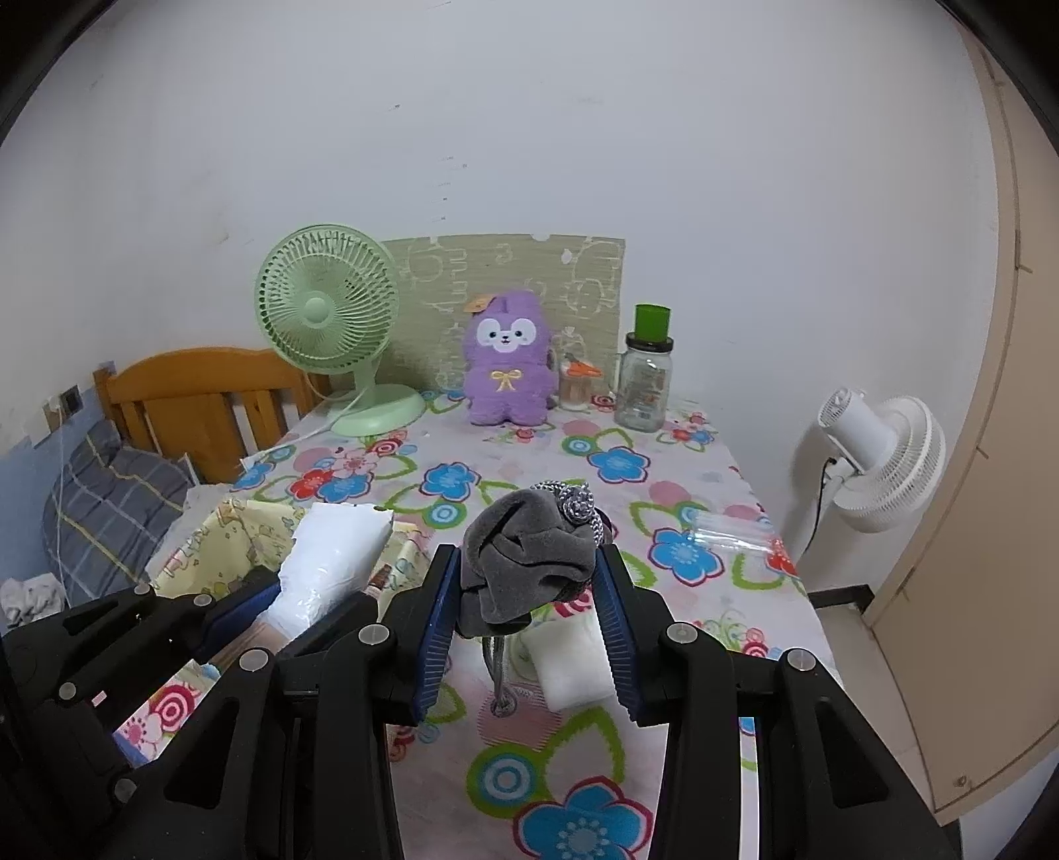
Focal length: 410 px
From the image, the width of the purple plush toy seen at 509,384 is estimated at 12.5 cm.
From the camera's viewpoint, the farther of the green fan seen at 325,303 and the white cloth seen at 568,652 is the green fan.
